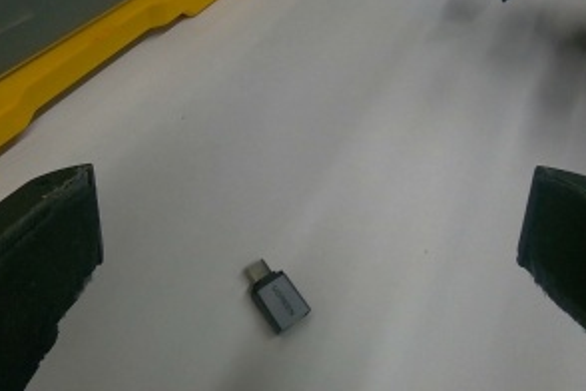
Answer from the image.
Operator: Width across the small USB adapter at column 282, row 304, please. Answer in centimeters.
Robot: My estimate is 1.5 cm.
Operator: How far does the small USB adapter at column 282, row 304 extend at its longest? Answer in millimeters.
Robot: About 27 mm.
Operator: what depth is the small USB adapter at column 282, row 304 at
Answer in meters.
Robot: Roughly 0.158 m from the viewpoint.
